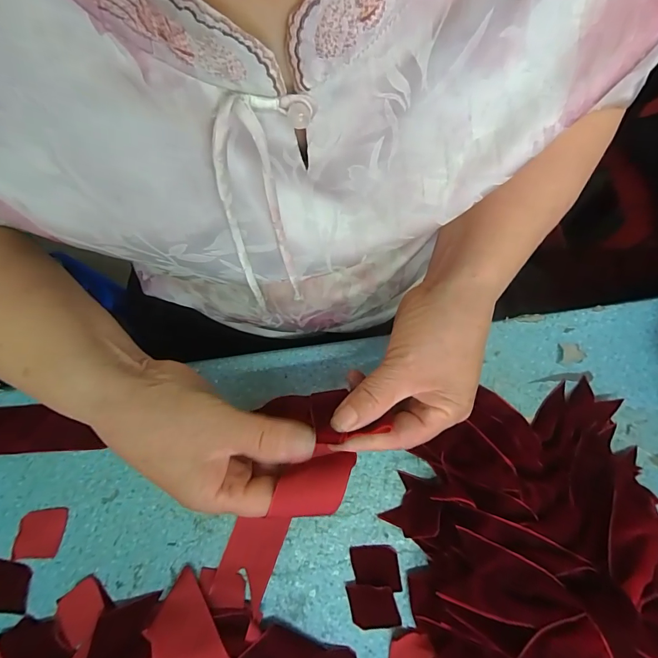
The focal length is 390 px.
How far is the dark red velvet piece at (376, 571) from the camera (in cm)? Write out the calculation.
Endpoints: (352, 567), (399, 568)
True span ≈ 3.6 cm
Span in the image = sqrt((399 - 352)^2 + (568 - 567)^2) = 47 px
Distance = focal length * true span / span in the image = 390 * 3.6 / 47 = 29.9 cm
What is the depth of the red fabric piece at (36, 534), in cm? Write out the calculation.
Endpoints: (11, 558), (67, 509)
True span ≈ 5.6 cm
Span in the image = sqrt((67 - 11)^2 + (558 - 509)^2) = 74 px
Distance = focal length * true span / span in the image = 390 * 5.6 / 74 = 29.5 cm
